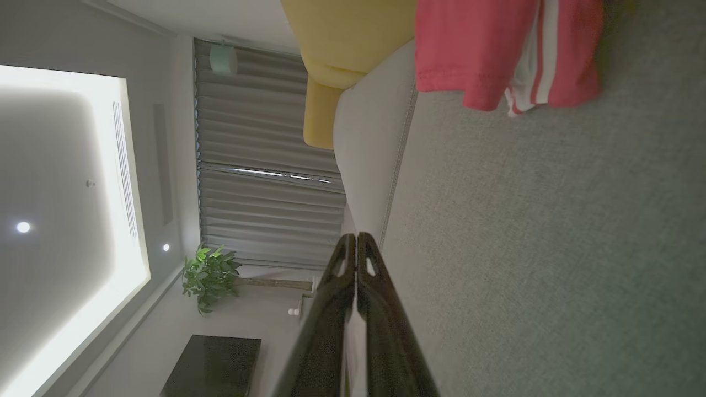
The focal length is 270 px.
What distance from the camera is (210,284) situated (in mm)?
3182

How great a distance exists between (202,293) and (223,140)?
1909mm

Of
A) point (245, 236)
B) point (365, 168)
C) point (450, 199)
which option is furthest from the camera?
point (245, 236)

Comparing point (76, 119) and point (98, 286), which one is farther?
point (98, 286)

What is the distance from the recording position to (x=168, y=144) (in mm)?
3286

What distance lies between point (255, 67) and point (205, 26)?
84.6 centimetres

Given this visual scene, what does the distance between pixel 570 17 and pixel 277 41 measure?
2998 mm

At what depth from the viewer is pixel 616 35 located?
11.2 cm

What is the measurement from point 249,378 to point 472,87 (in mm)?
2928

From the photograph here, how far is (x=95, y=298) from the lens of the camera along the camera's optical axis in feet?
8.71

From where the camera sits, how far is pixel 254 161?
3.60 m

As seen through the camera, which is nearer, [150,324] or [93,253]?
[93,253]

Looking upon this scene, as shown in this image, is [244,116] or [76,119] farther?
[244,116]

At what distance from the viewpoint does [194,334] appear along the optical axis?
2.79 m

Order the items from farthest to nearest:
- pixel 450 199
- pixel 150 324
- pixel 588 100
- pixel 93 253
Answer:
pixel 150 324 > pixel 93 253 > pixel 450 199 > pixel 588 100

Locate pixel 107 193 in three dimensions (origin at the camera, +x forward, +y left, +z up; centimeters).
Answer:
(265.1, 247.7, 26.6)

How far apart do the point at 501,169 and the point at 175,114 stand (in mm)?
4003

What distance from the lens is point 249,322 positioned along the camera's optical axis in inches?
123.52

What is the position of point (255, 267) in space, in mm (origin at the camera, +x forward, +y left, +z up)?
(4168, 1506, -731)

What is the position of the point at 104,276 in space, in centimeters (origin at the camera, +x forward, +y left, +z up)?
(274.0, 259.7, -58.8)

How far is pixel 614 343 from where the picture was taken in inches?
4.13

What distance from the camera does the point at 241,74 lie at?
3.20 meters

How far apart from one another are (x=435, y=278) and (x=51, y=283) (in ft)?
10.66
